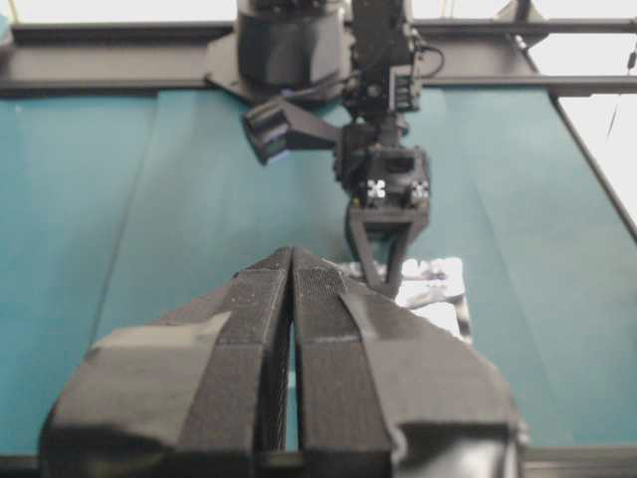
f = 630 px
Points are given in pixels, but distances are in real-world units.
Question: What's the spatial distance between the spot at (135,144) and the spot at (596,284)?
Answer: Around 43.9 centimeters, point to point.

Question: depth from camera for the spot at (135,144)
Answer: Depth: 63.2 centimeters.

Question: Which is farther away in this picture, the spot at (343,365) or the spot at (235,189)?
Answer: That would be the spot at (235,189).

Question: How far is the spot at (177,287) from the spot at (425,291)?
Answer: Somewhere around 18.7 centimeters.

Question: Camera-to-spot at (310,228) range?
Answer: I'd say 53.1 centimeters.

